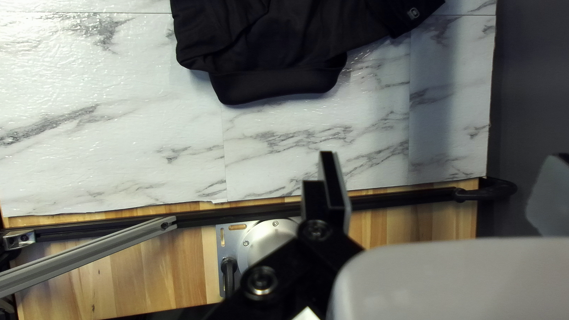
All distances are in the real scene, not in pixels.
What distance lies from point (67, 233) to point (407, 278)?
55.5 cm

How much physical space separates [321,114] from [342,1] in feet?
0.551

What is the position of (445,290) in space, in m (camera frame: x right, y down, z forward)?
(0.030, 0.024, 0.067)

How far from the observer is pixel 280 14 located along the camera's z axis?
51.4 centimetres

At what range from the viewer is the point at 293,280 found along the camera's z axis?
3.71 inches

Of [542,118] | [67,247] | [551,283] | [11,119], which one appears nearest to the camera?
[551,283]

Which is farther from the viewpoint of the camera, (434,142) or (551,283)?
(434,142)

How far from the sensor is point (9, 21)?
0.463 metres

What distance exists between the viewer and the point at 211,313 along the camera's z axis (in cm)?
8.9

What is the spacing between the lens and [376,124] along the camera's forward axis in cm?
58.9

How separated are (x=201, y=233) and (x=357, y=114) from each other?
30.9 centimetres

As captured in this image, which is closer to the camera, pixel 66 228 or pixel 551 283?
pixel 551 283

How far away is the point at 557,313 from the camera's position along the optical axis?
0.062 m

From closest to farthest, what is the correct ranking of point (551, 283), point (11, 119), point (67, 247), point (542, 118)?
point (551, 283) < point (11, 119) < point (67, 247) < point (542, 118)

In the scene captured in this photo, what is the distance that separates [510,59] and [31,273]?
0.747m

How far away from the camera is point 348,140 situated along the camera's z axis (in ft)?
1.913

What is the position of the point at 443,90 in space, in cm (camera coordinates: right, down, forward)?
(26.6, -11.6, 60.3)

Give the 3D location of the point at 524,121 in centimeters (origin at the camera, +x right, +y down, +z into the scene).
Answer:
(40.1, -6.4, 60.3)

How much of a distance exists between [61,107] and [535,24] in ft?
2.336

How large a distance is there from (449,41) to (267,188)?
14.94 inches

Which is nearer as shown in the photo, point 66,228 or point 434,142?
point 66,228

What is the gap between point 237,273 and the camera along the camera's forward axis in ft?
1.896

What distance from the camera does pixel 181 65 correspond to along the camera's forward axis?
0.499m
